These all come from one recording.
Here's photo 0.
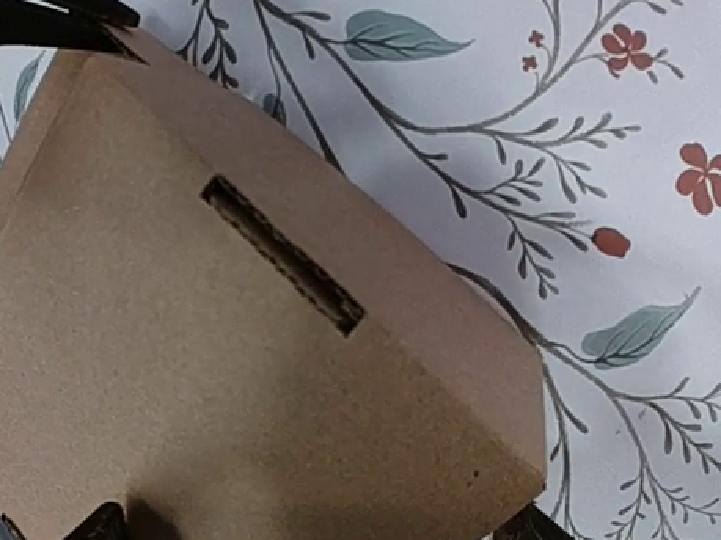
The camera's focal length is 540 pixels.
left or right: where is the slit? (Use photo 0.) Left.
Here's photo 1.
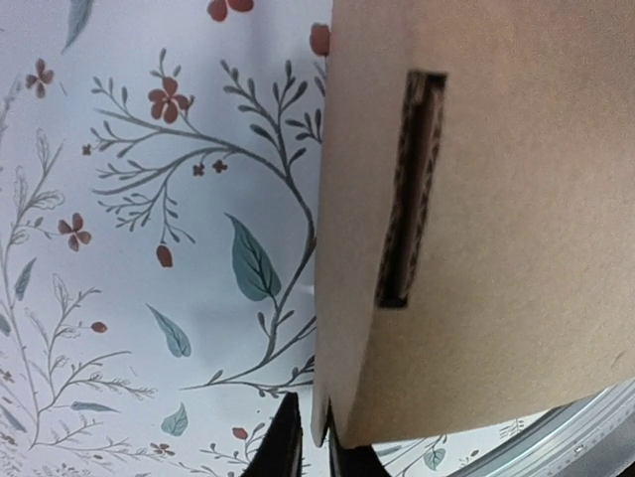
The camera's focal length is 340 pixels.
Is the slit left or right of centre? Right.
